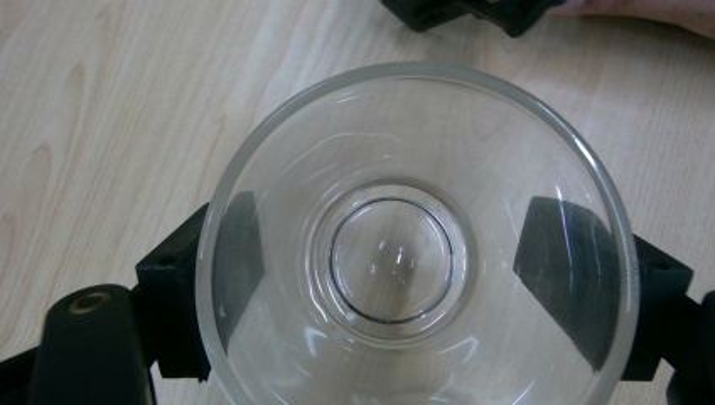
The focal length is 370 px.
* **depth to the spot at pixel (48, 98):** 0.21 m
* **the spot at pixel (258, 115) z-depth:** 0.19 m
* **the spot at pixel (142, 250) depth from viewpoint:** 0.19 m
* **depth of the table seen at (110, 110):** 0.20 m
